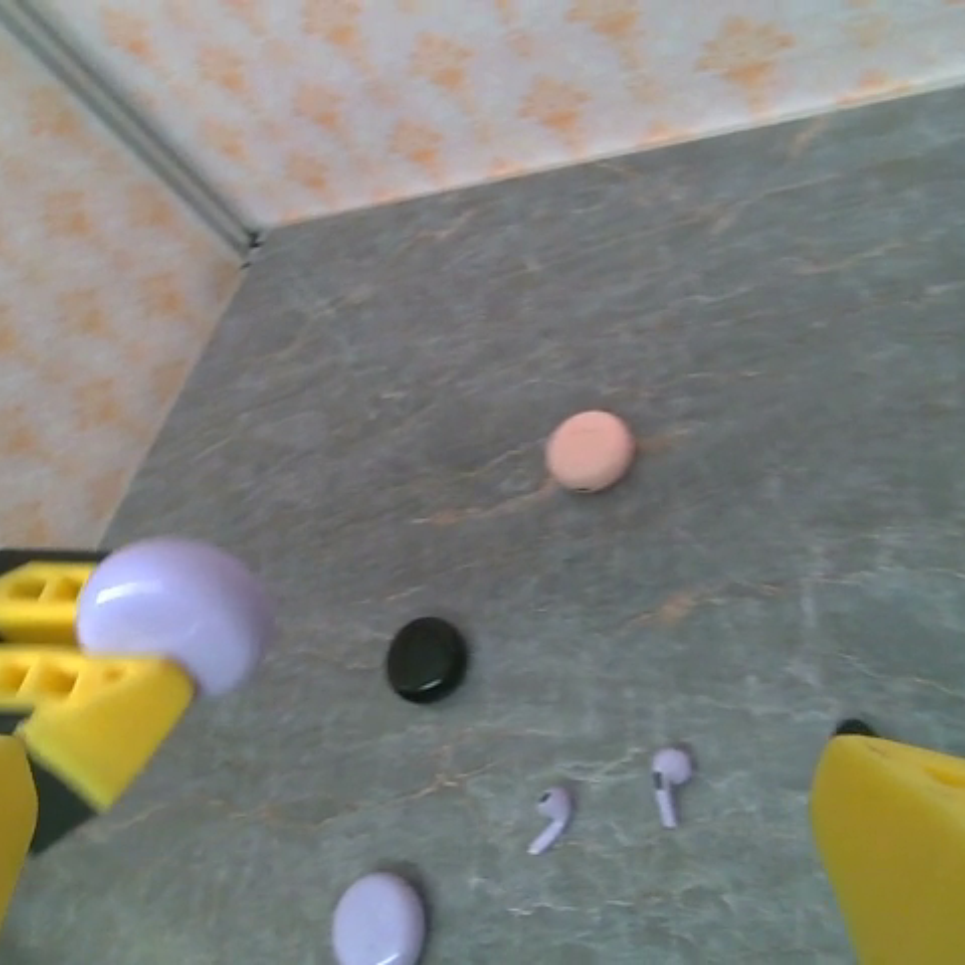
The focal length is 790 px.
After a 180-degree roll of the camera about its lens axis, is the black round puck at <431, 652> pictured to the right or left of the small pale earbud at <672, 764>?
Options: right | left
right
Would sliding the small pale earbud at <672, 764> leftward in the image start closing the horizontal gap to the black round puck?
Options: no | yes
yes
